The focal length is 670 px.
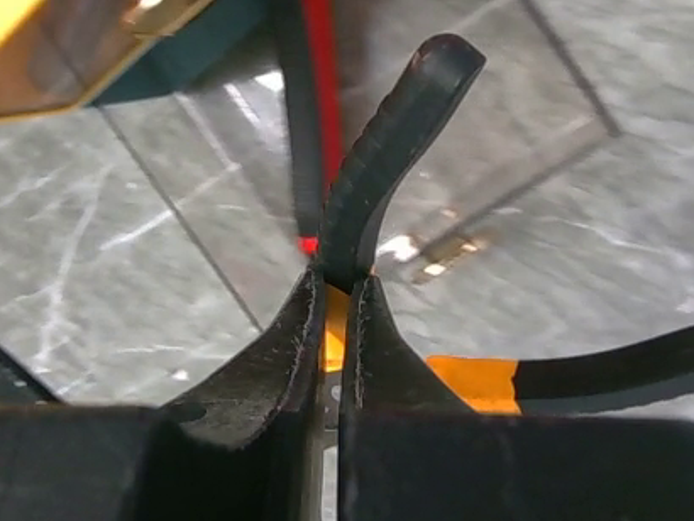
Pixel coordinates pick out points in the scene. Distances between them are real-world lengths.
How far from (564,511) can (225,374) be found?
0.215 feet

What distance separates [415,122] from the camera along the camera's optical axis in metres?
0.11

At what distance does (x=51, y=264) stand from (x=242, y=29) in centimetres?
18.1

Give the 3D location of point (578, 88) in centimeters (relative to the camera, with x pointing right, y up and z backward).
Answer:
(9.7, 7.2, -27.3)

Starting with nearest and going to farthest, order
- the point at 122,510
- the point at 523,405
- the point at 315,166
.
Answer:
the point at 122,510 → the point at 523,405 → the point at 315,166

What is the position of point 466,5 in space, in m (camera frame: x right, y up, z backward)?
(0.051, 0.109, -0.276)

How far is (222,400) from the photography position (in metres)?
0.08

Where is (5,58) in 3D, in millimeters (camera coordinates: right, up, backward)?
(-97, 58, -187)

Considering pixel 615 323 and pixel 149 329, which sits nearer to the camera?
pixel 615 323

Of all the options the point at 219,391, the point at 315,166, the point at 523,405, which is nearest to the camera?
the point at 219,391

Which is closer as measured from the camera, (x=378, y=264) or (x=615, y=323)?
(x=615, y=323)

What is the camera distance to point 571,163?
0.28m

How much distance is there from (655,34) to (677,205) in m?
0.07

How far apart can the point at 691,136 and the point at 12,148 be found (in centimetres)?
34.4

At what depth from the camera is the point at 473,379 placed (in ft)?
0.52

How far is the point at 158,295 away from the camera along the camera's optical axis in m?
0.37

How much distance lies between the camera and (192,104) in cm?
32.8

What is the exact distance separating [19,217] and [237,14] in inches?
7.08

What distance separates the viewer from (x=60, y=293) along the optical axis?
15.34 inches

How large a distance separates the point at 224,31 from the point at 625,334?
233 mm

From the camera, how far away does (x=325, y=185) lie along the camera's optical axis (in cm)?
28.6

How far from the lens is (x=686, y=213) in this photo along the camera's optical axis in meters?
0.28

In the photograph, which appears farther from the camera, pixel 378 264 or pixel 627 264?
pixel 378 264
